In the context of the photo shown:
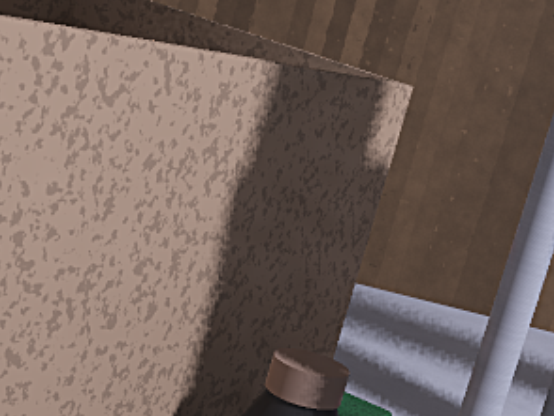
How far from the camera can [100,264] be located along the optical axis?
18.30 inches

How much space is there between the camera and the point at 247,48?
0.66 metres

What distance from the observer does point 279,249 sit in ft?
1.86

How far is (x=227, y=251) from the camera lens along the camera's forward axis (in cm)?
53.2

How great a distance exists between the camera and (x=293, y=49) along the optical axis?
0.65 meters

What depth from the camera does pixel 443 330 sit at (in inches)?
45.20

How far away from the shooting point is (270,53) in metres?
0.66
